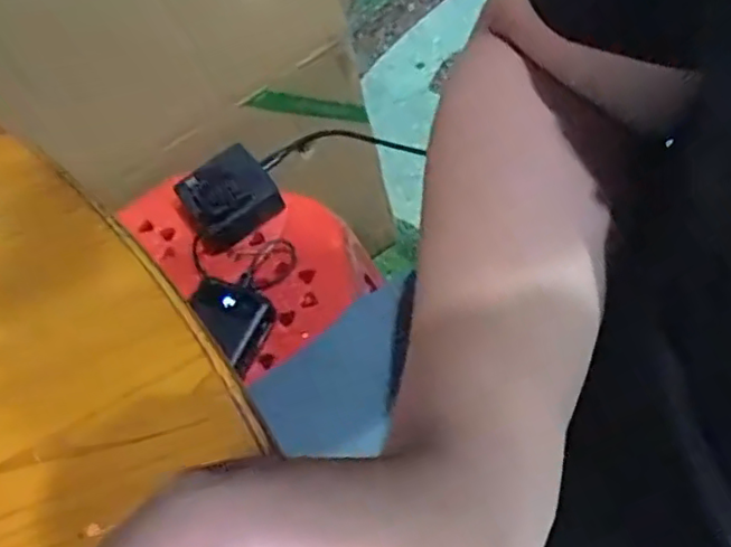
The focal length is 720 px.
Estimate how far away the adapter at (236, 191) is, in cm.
66.1
